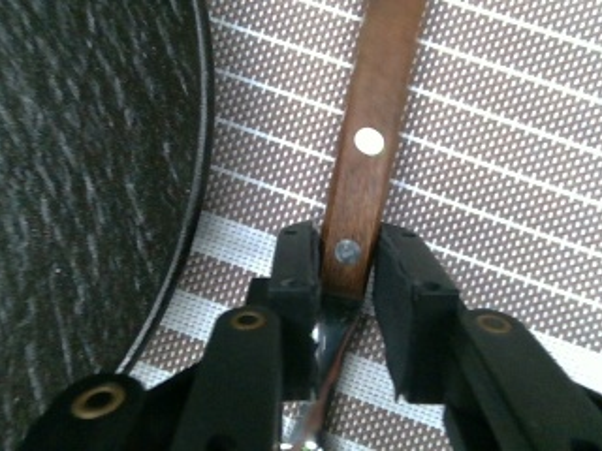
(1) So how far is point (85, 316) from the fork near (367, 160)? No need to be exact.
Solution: 8 cm
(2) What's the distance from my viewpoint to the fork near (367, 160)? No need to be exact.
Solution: 9 cm
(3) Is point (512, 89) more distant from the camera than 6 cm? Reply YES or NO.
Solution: YES
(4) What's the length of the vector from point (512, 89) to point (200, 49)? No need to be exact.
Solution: 8 cm
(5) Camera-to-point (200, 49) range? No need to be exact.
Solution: 9 cm
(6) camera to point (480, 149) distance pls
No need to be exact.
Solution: 11 cm
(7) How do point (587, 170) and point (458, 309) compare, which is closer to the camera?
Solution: point (458, 309)
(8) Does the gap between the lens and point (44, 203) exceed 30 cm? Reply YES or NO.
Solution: NO
